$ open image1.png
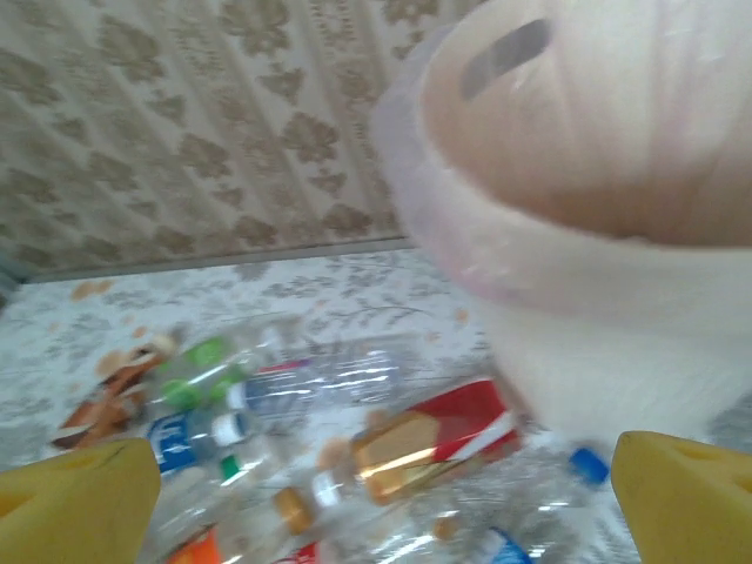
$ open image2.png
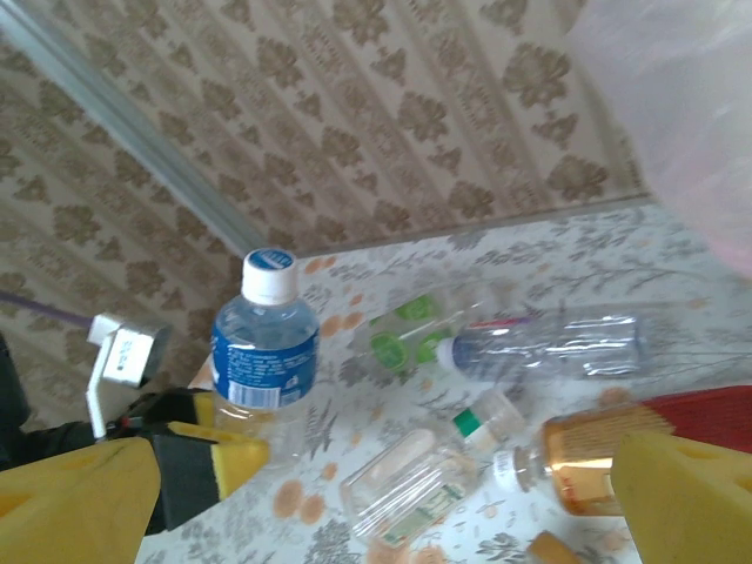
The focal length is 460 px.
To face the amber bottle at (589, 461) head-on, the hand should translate 5.2 inches right and 6.0 inches down.
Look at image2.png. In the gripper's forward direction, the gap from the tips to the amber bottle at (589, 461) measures 5.6 inches.
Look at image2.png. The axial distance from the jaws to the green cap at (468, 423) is 8.6 inches.
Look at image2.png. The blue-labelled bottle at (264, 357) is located 7.1 inches from the end effector's fingertips.
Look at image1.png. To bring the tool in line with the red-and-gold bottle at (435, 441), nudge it right.
